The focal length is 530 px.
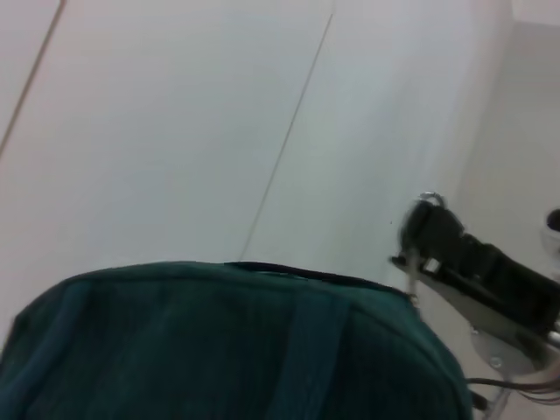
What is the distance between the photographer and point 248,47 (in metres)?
0.593

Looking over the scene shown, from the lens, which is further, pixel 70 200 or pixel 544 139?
pixel 544 139

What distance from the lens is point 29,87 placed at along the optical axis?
0.403 metres

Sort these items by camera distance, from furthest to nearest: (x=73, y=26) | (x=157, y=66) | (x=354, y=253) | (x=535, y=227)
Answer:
1. (x=535, y=227)
2. (x=354, y=253)
3. (x=157, y=66)
4. (x=73, y=26)

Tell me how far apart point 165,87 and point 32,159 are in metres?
0.146

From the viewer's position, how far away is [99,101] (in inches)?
17.87

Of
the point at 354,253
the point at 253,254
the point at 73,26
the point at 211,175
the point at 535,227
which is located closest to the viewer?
the point at 73,26

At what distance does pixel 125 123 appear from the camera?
484 mm

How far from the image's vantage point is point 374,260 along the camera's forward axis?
3.744ft

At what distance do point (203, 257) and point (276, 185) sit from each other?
154mm

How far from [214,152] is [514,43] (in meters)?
1.198

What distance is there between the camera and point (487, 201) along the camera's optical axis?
4.769 ft

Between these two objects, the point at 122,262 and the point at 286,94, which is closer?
the point at 122,262

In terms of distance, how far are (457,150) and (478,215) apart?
193 mm

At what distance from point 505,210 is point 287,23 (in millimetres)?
1018

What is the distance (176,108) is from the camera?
52.9 centimetres

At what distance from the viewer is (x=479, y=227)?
145.4cm

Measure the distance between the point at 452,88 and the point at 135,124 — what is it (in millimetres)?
934

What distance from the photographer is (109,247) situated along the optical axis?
51.2 centimetres

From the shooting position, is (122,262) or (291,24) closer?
(122,262)

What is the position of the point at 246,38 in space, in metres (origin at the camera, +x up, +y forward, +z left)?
(0.192, 0.587, 0.031)

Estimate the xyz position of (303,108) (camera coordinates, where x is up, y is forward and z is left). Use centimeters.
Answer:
(14.3, 72.7, -3.9)

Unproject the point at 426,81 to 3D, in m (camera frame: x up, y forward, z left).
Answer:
(0.264, 1.081, -0.306)
